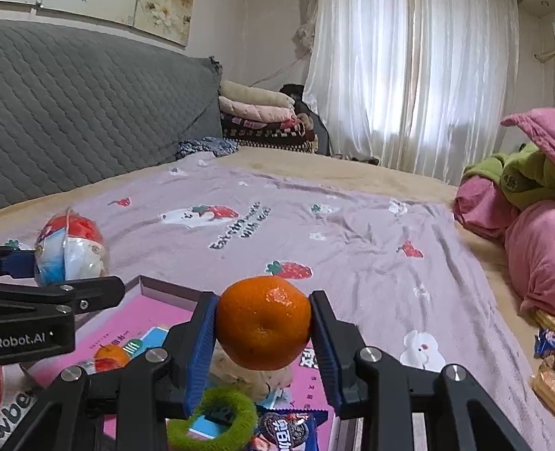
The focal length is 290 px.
(1) how far away is the spot at (434, 149) from the camera in this shot
Use cm. Format: JSON
Solution: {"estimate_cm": 247}
(2) Depth estimate for the spot at (134, 110), please. Use cm. Format: JSON
Solution: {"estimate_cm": 105}
(3) distance camera the spot at (194, 137)
Use cm. Format: JSON
Solution: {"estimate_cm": 154}
(4) Which is the more distant of the spot at (486, 369) and the spot at (329, 110)? Format: JSON
Solution: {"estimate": "spot at (329, 110)"}
(5) Give me the range from the camera to the spot at (313, 369). Use cm. Format: JSON
Solution: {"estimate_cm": 29}
(6) Work out how far the spot at (281, 32) is from the camera's viewpoint. Use cm. Format: JSON
Solution: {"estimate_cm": 244}
(7) How much distance lies between the spot at (313, 369) and the spot at (434, 149), point to point in cm? Format: JSON
Solution: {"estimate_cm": 279}
